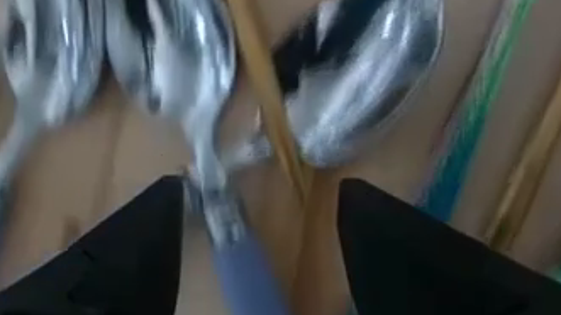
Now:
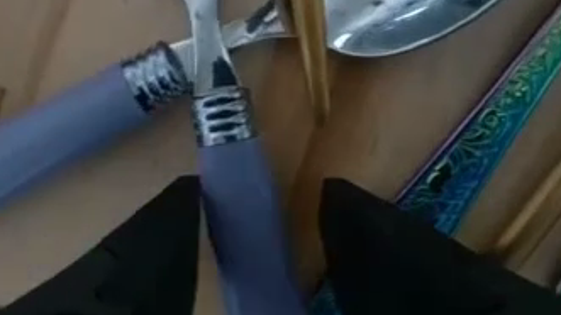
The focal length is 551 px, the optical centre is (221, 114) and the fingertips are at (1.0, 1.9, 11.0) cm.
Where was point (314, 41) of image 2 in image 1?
[288, 152]
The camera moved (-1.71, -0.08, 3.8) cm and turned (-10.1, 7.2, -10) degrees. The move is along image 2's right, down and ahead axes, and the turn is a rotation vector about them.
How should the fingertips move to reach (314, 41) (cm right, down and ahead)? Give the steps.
Match in image 1: (288, 152)
Lens distortion: small
Without the rotation = (288, 152) rotated by (10.1, -7.2, 10) degrees = (220, 60)
Shift in x = 220 - 314 = -94 px
Pixels from centre = 220 - 221 = -1 px
Depth = (focal length * move right - pixels from centre * move ahead) / shift = (551 * (-1.71) - (-1) * 3.8) / (-94) = (-942.21 - (-3.8)) / (-94) = -938.41 / (-94) = 10.0 cm
Right of the camera = (x - centre x) * depth / focal length = (314 - 221) * 10.0 / 551 = 1.7 cm
Down from the camera = (y - centre y) * depth / focal length = (41 - 114) * 10.0 / 551 = -1.3 cm
From the fingertips = (right, down, depth) - fingertips = (1.7, -1.3, 10.0) - (1.0, 1.9, 11.0) = (0.7, -3.2, -1.0) cm
Between the fingers? no
